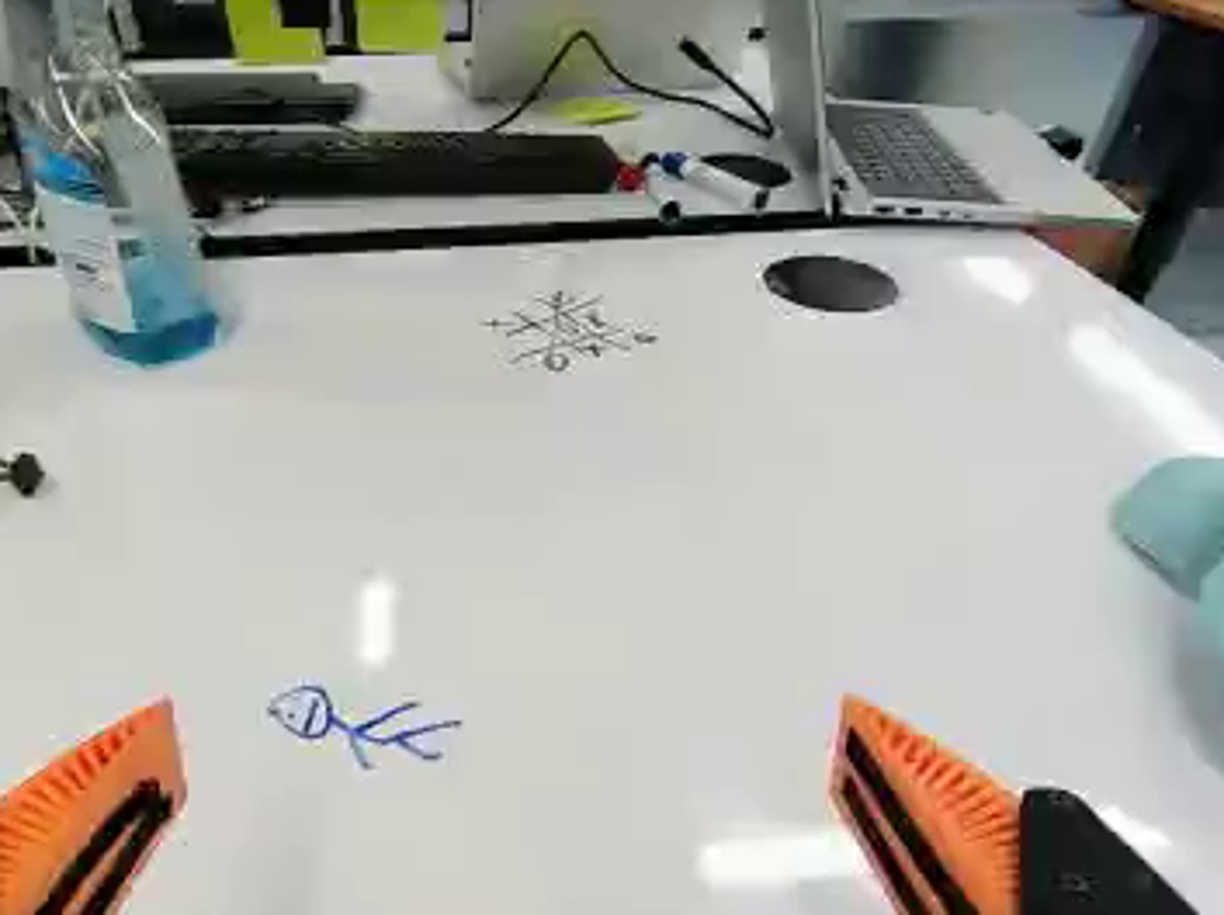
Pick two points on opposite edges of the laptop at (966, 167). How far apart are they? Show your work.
Real size ≈ 21.6 cm
Endpoints: (825, 157), (1092, 177)
Size in pixels = sqrt((1092 - 825)^2 + (177 - 157)^2) = 268 px
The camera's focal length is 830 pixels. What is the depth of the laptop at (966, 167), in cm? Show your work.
Depth = focal length * real size / size in pixels = 830 * 21.6 / 268 = 66.9 cm
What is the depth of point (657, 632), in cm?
31.1
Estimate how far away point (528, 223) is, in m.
0.643
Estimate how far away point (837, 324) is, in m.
0.520
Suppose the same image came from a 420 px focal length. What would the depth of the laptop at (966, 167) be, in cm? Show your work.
Depth = focal length * real size / size in pixels = 420 * 21.6 / 268 = 33.9 cm
